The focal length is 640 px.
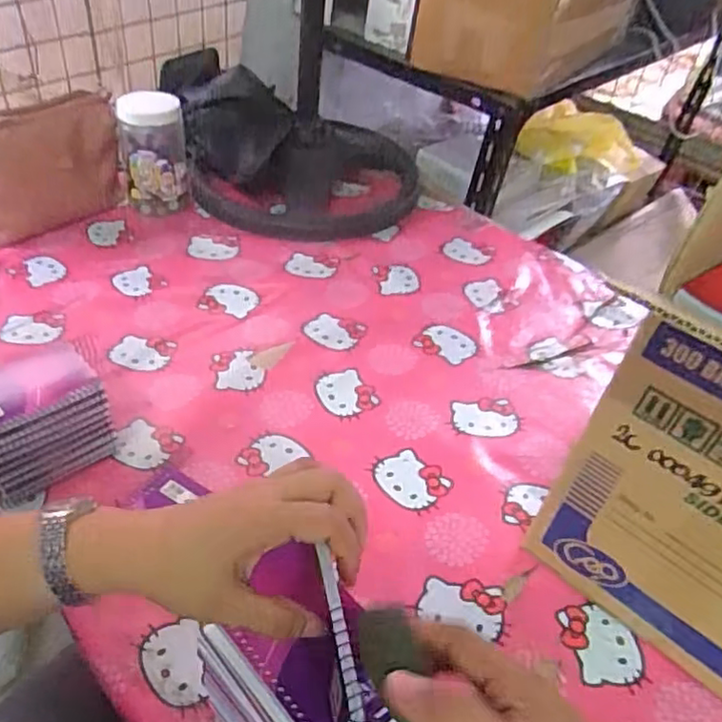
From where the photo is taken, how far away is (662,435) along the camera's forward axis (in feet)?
1.647

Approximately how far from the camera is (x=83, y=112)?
970mm

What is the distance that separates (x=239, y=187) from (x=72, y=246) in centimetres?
29.7

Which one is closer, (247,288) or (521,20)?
(247,288)

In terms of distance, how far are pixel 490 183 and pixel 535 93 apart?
13.7cm

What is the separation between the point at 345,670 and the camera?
27.7 centimetres

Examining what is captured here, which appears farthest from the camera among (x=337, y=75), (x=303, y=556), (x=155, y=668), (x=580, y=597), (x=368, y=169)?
(x=337, y=75)

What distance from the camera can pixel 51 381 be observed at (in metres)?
0.618

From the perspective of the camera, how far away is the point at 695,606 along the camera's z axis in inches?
20.79

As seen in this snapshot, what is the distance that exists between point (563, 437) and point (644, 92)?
1.312m

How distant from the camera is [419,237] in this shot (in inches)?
43.90

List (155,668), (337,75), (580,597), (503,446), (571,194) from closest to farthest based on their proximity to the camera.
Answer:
1. (155,668)
2. (580,597)
3. (503,446)
4. (571,194)
5. (337,75)

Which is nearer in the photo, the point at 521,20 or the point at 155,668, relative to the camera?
the point at 155,668

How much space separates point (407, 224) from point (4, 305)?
2.103ft

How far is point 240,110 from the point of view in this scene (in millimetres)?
1142

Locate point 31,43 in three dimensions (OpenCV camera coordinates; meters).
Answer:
(-0.509, -0.469, 1.037)

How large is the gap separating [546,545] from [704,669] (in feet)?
0.535

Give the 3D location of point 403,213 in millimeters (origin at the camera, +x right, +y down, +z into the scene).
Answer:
(61, -227, 1140)

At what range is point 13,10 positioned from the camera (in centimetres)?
100.4

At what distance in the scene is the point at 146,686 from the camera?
486mm

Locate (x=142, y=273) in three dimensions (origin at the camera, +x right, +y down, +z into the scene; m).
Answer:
(-0.329, -0.123, 0.961)

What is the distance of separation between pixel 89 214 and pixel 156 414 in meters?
0.467

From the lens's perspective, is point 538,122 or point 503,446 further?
point 538,122
